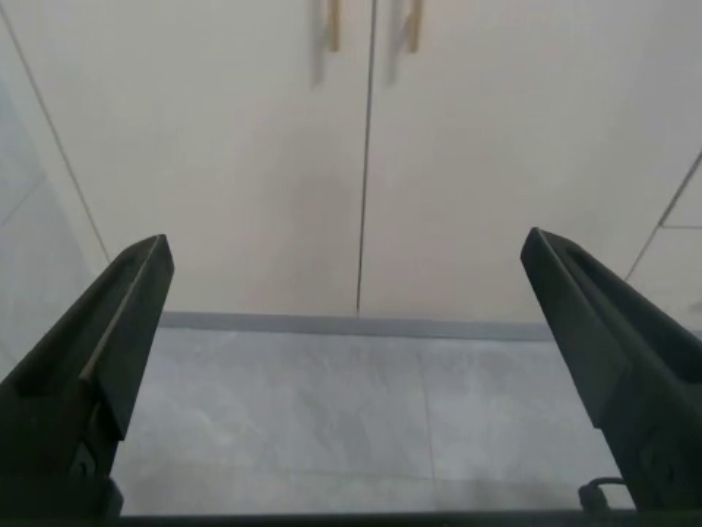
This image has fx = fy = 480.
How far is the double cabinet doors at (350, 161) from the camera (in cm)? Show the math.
Actual size ≈ 79.4 cm
Opposite edges: (68, 161), (692, 161)
Size in pixels = 692 − 68 = 624 px
Distance = focal length × actual size ÷ size in pixels = 480 × 79.4 ÷ 624 = 61.1 cm
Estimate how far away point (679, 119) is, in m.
0.541
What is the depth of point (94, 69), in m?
0.539
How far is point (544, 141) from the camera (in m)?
0.568
